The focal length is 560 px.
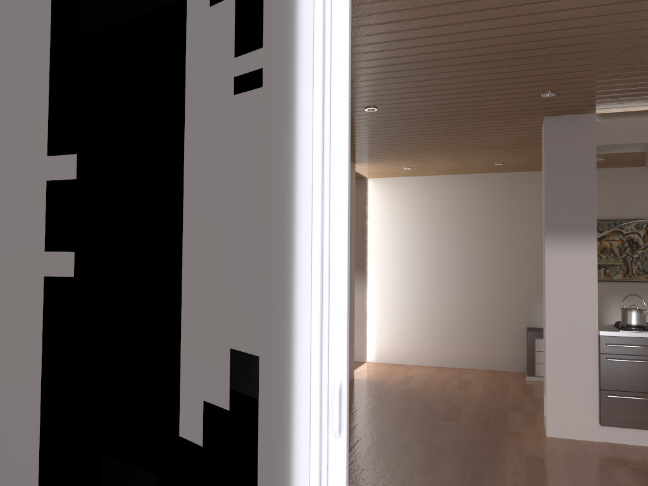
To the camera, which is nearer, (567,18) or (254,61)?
(254,61)

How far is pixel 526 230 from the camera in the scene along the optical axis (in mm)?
7577

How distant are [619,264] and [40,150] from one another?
7044mm

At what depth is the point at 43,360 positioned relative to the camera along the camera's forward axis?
2.07m

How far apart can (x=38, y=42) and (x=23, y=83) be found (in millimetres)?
165

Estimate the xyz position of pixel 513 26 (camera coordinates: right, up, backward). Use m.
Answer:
(1.01, 1.15, -2.99)

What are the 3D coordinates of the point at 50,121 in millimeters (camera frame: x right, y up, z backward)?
(-1028, 457, -2108)

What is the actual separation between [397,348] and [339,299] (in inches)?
258

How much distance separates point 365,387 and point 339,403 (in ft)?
16.2

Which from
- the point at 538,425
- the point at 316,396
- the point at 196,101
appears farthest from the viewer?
the point at 538,425

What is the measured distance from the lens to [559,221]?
472 centimetres

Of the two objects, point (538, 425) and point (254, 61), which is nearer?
point (254, 61)

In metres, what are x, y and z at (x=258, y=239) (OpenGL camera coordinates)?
(-0.21, 0.01, -1.81)

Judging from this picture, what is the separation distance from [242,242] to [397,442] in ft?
10.6

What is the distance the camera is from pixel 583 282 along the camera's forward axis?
4647mm

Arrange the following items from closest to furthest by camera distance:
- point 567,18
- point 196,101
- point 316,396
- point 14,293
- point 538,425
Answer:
point 316,396
point 196,101
point 14,293
point 567,18
point 538,425

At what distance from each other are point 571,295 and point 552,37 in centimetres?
235

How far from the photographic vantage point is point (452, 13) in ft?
9.33

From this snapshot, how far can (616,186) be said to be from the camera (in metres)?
7.24

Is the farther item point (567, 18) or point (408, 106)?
point (408, 106)

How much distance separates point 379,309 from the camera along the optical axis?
8176 millimetres

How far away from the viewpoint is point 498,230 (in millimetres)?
7688

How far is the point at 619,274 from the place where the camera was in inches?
283
